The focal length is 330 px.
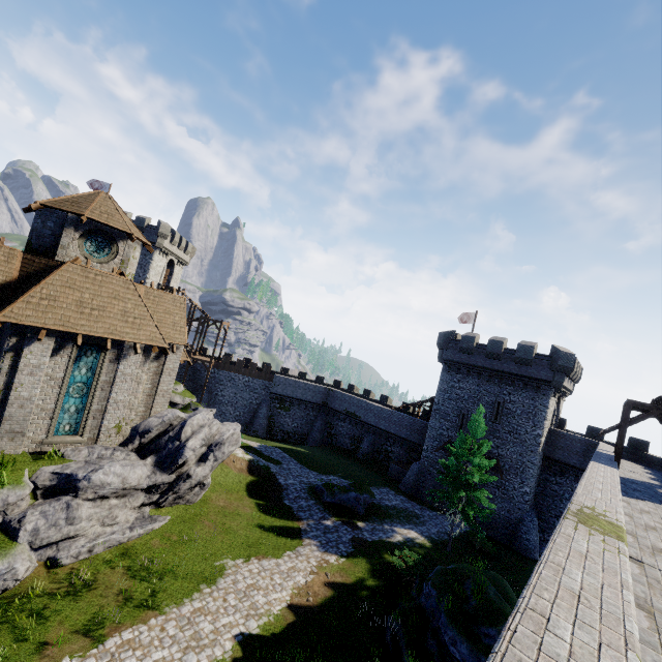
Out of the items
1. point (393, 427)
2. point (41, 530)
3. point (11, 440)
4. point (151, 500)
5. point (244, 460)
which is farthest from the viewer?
point (393, 427)

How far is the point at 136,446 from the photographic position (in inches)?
725

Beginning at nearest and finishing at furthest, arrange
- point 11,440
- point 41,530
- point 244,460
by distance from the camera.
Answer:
point 41,530, point 11,440, point 244,460

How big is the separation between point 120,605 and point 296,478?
16.8 metres

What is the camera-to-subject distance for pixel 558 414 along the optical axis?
32938 millimetres

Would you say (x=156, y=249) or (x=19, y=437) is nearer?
(x=19, y=437)

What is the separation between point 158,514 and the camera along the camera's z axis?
18.3 m

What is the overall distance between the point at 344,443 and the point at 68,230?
37.5 meters

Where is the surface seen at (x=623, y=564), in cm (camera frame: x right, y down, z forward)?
(444, 354, 503)

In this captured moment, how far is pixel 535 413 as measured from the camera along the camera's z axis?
28.8 meters

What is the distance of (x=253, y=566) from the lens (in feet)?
57.7

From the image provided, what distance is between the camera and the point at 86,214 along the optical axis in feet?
59.6

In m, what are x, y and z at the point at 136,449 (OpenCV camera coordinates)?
(-10.95, 6.65, 18.59)

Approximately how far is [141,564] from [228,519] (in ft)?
19.4

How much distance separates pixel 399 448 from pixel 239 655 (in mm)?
29523

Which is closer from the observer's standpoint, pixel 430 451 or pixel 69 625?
pixel 69 625

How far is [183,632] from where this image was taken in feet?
42.6

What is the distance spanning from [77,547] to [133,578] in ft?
9.06

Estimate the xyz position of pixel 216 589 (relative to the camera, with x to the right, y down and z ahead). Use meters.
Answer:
(-5.34, 12.05, 15.46)

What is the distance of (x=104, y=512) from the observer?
15.7 metres

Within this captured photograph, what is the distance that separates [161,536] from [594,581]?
1932 centimetres

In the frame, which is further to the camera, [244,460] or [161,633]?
[244,460]

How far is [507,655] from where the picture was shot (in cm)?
272
